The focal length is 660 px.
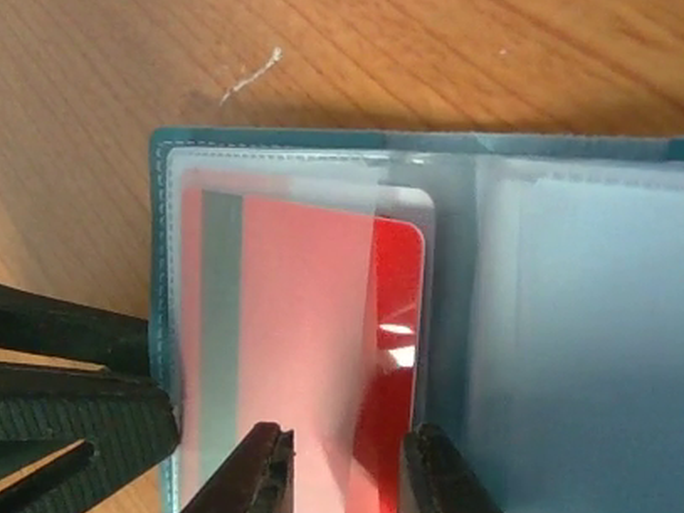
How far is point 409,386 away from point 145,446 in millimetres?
58

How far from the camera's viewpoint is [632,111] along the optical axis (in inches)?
3.12

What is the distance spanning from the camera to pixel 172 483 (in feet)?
0.464

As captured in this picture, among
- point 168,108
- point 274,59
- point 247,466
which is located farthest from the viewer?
point 168,108

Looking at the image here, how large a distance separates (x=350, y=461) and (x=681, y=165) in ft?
0.218

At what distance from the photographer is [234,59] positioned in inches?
5.06

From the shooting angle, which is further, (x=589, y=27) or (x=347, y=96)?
(x=347, y=96)

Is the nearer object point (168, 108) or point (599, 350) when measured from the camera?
point (599, 350)

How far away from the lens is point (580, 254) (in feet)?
0.280

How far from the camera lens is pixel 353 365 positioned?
4.18 inches

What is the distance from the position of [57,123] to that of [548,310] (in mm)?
149

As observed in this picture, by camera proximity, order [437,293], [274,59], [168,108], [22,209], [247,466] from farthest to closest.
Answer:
[22,209] > [168,108] > [274,59] > [437,293] > [247,466]

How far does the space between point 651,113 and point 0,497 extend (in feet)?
0.428

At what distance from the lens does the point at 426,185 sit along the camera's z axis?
0.099m

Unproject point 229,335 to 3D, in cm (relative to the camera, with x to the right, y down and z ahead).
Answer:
(-2.1, 1.5, 12.4)

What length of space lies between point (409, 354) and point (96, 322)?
0.077 m

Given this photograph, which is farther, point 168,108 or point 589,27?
point 168,108

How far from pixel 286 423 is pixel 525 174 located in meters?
0.060

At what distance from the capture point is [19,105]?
0.200m

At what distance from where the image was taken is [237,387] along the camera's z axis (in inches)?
4.87

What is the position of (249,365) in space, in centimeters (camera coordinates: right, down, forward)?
(-1.7, 2.0, 12.1)

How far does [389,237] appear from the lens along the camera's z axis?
0.328ft

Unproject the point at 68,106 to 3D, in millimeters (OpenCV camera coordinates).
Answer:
(-75, -41, 178)
